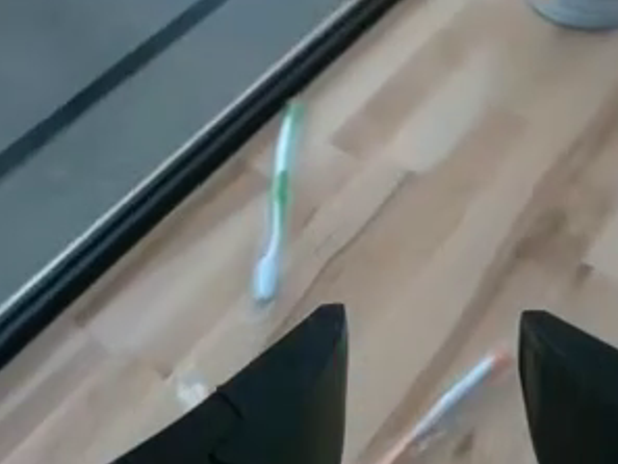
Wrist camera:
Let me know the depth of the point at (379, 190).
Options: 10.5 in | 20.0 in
20.0 in
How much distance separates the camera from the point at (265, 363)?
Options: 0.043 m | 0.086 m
0.086 m
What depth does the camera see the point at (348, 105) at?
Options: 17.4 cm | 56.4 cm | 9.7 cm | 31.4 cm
56.4 cm
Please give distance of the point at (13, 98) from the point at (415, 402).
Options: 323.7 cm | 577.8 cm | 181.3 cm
181.3 cm
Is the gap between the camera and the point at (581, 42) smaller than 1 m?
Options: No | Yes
Yes
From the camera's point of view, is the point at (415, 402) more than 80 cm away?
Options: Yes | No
No
